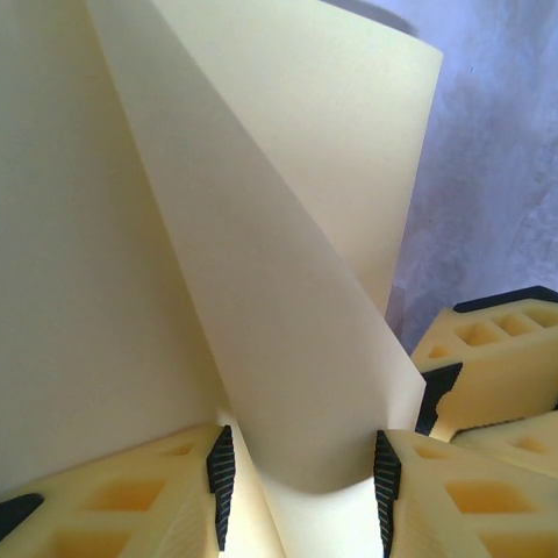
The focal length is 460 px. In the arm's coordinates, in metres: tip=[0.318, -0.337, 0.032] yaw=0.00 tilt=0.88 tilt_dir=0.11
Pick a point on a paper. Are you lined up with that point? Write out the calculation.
Paper: pixel (316, 374)
Spot straight below the gripper: (296, 445)
Offset right in the picture: about 0.005 m
Offset up in the picture: about 0.016 m
Picture right, in the arm's axes = (cos(yaw), sin(yaw)) = (cos(0.00), sin(0.00)) = (1.000, 0.000)
Picture up, in the arm's axes = (-sin(yaw), cos(yaw)) = (0.000, 1.000)
Move = offset right * picture right + offset up * picture up = 0.005 * (1.000, 0.000) + 0.016 * (0.000, 1.000) = (0.005, 0.016) m
New position = tip + move = (0.318, -0.337) + (0.005, 0.016) = (0.323, -0.321) m
Distance to move = sqrt(0.005^2 + 0.016^2) = 0.017 m
Lined up (within 0.02 m)? 0.017 < 0.02, so yes
